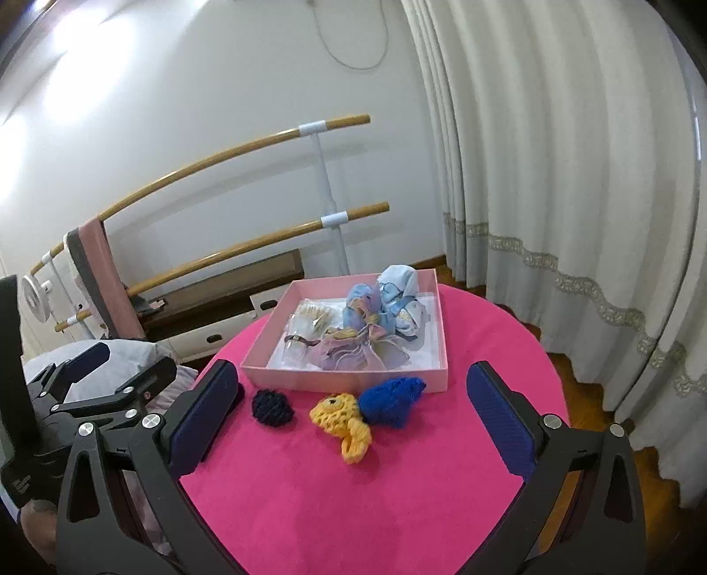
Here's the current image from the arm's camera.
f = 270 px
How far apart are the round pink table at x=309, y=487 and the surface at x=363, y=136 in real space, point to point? Straight line: 158.9 cm.
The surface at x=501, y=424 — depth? The camera is 7.6 cm from the surface at x=501, y=424.
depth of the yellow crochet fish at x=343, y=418 It's roughly 27.4 cm from the lens.
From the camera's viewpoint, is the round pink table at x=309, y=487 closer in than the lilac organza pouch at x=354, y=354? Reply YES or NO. YES
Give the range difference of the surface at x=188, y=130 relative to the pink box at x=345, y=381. It's 79.6 cm farther away.
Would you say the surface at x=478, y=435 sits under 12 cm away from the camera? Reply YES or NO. NO
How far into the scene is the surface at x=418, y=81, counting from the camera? Maybe 128.3 cm.
